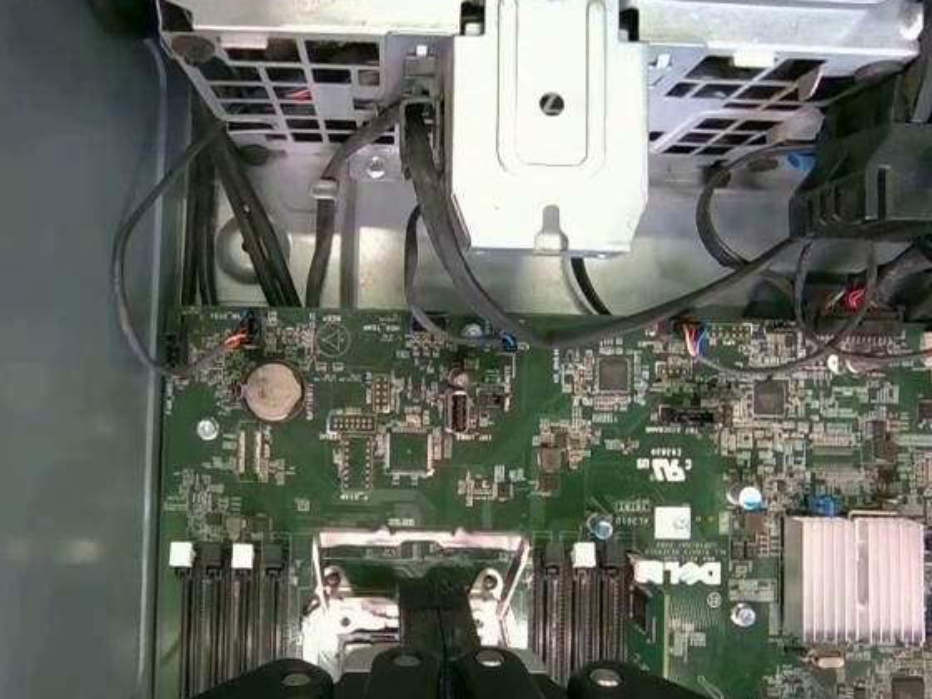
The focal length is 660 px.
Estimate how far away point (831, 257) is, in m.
0.247
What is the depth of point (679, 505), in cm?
23.9
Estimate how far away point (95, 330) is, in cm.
18.9
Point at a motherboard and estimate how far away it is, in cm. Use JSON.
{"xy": [678, 520], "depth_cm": 23.8}
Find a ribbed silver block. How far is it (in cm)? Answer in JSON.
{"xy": [852, 570], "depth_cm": 23.1}
